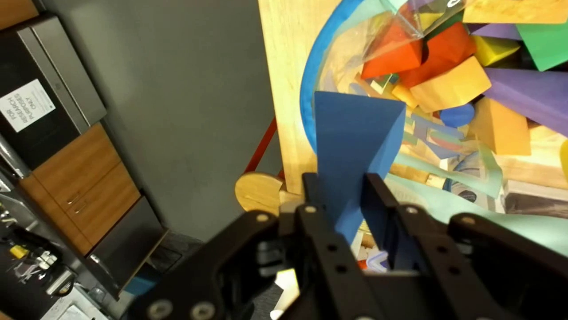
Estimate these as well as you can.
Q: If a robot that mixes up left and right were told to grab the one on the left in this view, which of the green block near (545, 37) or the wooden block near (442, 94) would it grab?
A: the green block
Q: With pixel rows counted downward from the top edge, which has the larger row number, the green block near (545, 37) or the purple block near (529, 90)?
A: the purple block
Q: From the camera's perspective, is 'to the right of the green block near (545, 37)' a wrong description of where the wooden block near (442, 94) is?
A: yes
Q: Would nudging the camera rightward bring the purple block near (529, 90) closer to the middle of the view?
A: yes
